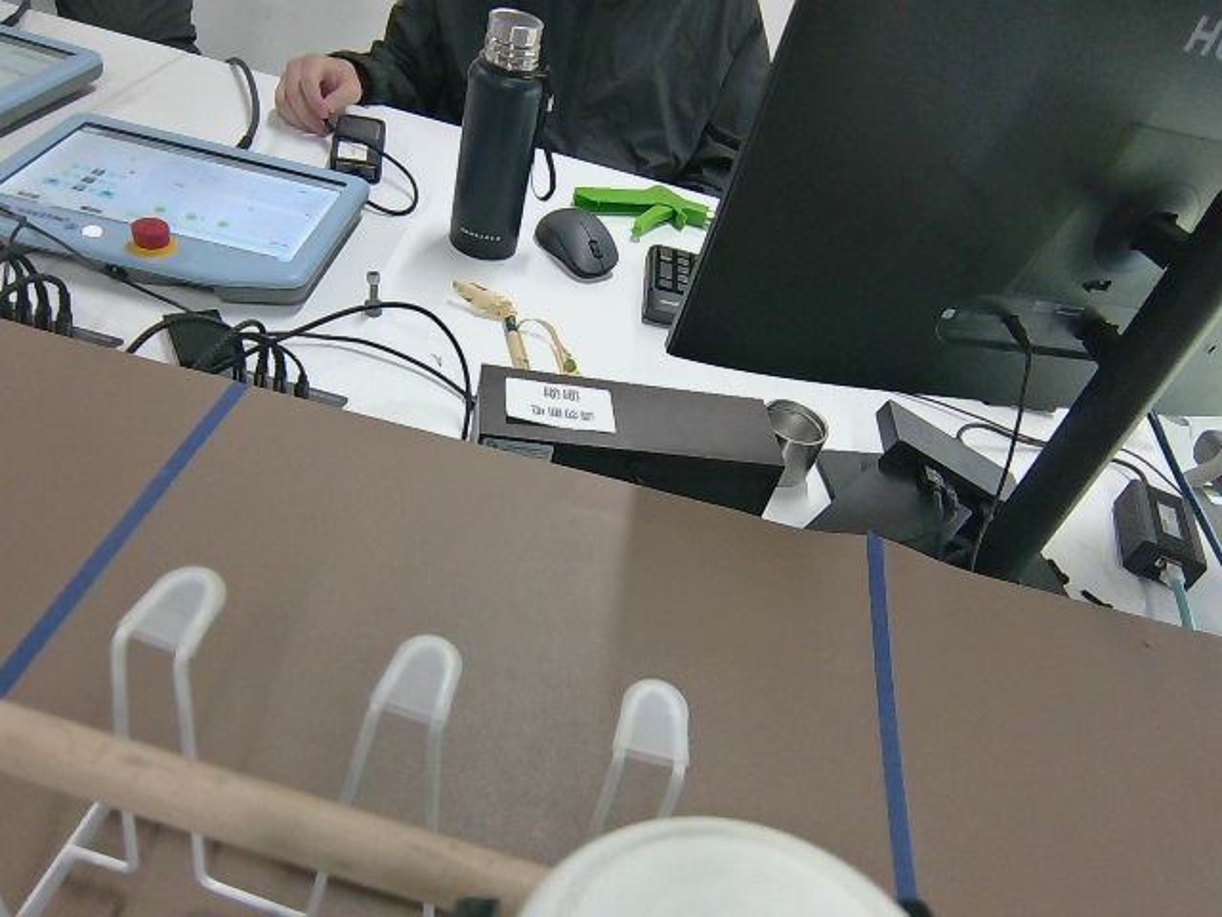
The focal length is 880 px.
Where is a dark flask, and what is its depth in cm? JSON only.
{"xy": [503, 77], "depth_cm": 78.7}
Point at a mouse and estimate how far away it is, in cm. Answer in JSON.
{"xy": [569, 234], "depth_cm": 92.2}
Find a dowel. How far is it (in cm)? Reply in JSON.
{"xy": [252, 812], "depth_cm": 18.4}
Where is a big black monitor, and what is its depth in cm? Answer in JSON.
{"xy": [957, 167], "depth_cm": 51.2}
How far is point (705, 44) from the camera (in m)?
1.23
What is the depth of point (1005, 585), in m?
0.55
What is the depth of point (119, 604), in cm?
40.4
